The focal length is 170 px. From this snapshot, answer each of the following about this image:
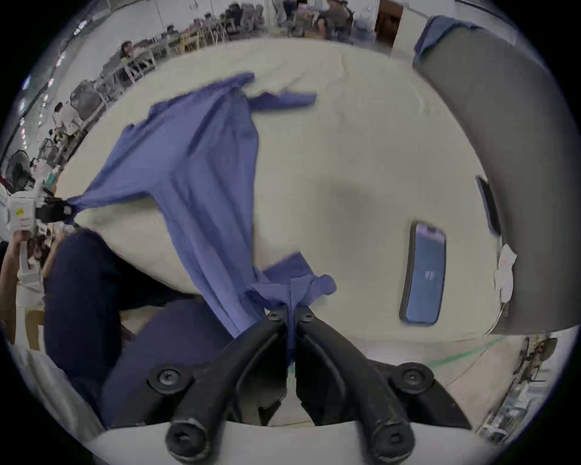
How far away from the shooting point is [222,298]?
0.461 feet

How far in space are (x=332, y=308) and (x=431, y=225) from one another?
8.22 inches

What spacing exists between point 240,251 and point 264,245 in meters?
0.050

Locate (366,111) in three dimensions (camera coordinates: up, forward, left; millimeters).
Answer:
(283, 313, -179)

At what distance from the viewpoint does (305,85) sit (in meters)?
0.350

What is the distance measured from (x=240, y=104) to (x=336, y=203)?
0.983ft

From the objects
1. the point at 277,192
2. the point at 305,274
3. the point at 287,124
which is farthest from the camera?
the point at 287,124

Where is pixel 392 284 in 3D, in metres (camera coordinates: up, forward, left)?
(-0.068, 0.193, -0.133)

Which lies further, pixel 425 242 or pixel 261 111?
pixel 261 111

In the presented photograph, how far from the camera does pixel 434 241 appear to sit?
0.673ft

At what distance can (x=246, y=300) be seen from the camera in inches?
5.59

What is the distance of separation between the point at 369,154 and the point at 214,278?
0.994 feet

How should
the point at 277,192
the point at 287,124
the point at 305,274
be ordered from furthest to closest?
the point at 287,124
the point at 277,192
the point at 305,274

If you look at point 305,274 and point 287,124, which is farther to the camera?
point 287,124

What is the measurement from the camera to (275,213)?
228mm

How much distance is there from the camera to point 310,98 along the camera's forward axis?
315 millimetres

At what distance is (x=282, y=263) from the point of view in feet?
0.670

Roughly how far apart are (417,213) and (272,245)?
0.231m

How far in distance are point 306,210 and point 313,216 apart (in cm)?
1.2

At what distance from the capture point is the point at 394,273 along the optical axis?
7.77 inches

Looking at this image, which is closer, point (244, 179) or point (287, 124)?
point (244, 179)

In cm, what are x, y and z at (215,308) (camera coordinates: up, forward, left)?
(-7.0, 14.0, 7.0)

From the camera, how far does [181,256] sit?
0.191 m
